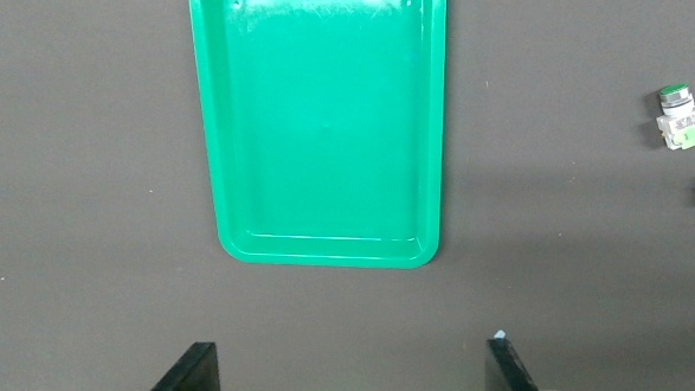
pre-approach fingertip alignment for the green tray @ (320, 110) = left by 6.1 cm; up by 12.9 cm
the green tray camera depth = 52.0 cm
